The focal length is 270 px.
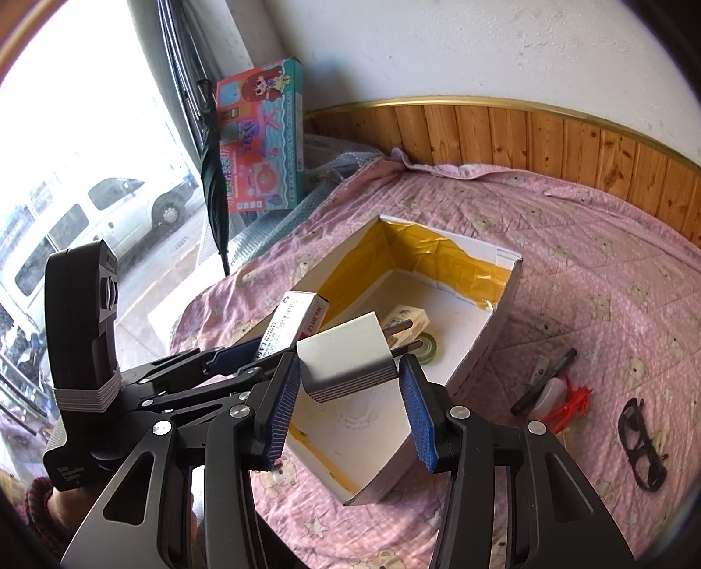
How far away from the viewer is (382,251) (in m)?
0.440

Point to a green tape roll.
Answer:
(427, 344)

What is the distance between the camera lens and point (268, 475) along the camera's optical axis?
28.3 cm

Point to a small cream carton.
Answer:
(408,317)

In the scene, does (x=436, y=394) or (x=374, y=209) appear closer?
(x=436, y=394)

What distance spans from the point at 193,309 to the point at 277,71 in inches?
27.92

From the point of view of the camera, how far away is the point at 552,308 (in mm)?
326

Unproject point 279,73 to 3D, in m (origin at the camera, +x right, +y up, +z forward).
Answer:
(-0.200, 0.640, 0.589)

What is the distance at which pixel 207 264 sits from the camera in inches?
28.31

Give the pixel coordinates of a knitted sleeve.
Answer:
(42, 504)

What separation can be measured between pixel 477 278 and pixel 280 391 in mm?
326

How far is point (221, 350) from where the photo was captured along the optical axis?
170 millimetres

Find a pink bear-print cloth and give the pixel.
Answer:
(614, 272)

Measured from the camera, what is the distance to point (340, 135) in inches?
32.97

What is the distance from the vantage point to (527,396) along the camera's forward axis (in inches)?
9.60

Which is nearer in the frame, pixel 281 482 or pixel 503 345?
pixel 281 482

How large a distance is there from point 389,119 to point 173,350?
0.830 meters

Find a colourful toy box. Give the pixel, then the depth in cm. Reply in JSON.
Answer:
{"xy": [263, 136], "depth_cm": 68.7}

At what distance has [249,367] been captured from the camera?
13.8 cm

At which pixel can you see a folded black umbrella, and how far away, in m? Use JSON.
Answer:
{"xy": [215, 175], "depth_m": 0.652}

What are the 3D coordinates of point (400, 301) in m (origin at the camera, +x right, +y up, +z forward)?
(0.086, -0.018, 0.429)

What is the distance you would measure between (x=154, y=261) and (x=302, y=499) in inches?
165.90

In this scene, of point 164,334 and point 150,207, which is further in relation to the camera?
point 150,207
